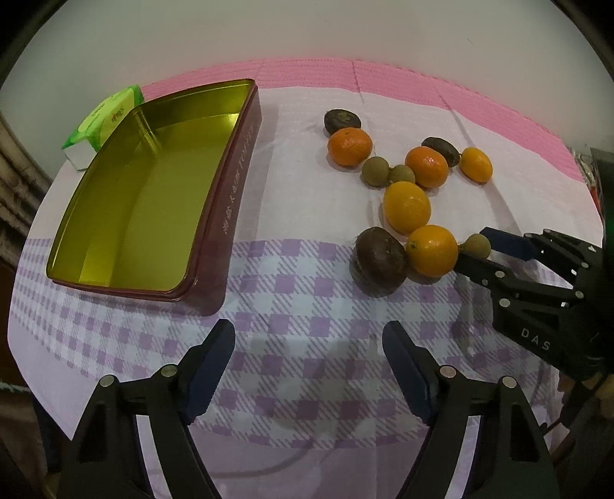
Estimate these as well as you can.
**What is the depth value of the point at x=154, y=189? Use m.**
about 0.193 m

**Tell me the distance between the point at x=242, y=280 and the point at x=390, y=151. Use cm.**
about 18.8 cm

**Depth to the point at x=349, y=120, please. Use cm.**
about 20.3 cm

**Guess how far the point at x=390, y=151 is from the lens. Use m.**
about 0.213 m

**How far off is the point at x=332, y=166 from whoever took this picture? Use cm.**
about 20.0 cm

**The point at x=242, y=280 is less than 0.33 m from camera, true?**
yes

